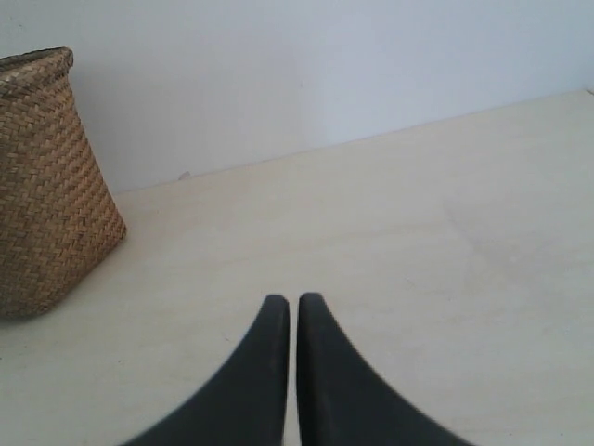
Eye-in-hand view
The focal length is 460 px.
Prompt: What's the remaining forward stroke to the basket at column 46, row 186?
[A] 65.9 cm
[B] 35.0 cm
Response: [B]

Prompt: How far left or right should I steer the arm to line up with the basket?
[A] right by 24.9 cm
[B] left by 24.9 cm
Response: [B]

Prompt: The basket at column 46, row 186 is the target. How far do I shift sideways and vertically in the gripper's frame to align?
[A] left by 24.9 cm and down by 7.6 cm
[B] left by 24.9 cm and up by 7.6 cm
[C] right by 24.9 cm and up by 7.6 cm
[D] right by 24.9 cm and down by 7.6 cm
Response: [A]

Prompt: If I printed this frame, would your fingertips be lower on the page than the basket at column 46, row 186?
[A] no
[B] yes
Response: [B]

